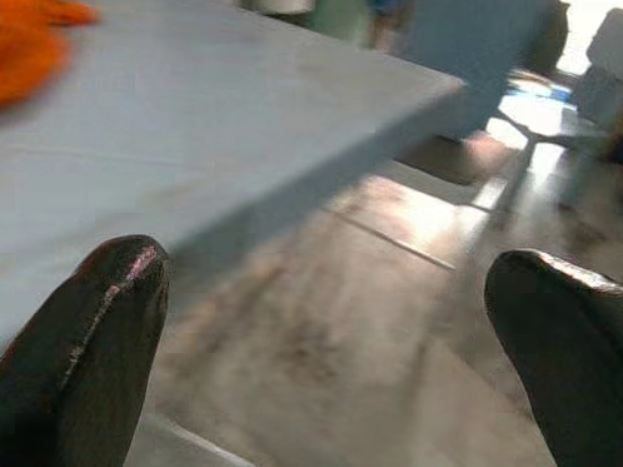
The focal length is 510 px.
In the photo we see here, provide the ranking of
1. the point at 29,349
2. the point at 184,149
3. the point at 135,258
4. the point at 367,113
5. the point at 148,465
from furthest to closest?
the point at 148,465, the point at 367,113, the point at 184,149, the point at 135,258, the point at 29,349

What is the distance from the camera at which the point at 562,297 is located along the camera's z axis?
8.0cm

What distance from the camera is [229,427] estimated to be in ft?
3.01

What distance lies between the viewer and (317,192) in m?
0.33

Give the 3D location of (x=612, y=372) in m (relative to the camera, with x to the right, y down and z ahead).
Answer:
(0.039, 0.018, 0.067)

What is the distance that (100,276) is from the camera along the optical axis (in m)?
0.08

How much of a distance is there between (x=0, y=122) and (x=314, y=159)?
194 mm

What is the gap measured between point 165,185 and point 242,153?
0.06 metres

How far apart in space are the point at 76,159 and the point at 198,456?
2.394 feet

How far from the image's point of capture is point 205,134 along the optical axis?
1.081 feet

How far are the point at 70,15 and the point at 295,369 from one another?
30.55 inches

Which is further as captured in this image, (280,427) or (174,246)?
(280,427)

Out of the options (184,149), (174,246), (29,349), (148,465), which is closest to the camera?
(29,349)

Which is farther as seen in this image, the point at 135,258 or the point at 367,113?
the point at 367,113

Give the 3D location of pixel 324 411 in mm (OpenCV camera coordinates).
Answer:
(24, 341, 979)

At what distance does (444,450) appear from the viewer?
0.96m

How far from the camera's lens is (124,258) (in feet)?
0.28

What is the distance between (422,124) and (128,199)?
10.84 inches

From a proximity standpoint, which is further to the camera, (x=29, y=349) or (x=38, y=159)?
(x=38, y=159)

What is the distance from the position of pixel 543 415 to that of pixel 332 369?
3.323 feet

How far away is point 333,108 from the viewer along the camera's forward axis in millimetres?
396

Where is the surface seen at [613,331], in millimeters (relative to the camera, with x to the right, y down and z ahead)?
(41, 13, 69)

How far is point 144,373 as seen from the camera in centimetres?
9.1
